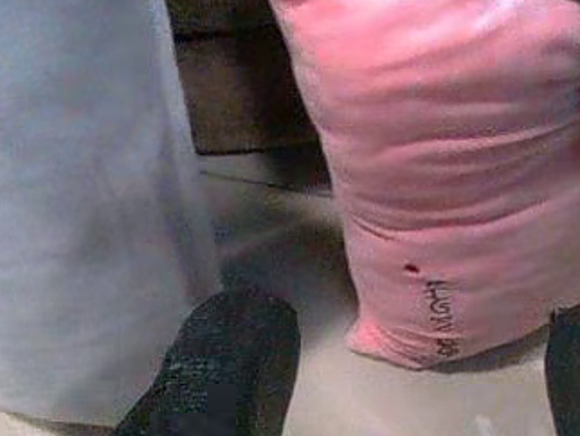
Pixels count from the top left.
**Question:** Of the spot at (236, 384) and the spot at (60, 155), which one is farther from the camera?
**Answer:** spot at (60, 155)

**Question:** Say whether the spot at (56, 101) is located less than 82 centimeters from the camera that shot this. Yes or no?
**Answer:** Yes.

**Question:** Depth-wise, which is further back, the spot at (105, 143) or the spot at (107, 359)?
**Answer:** spot at (107, 359)

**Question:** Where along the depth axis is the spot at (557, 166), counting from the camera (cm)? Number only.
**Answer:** 41.8

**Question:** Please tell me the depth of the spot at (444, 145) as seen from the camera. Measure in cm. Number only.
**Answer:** 40.7

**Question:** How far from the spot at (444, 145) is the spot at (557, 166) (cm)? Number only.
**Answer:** 7.1

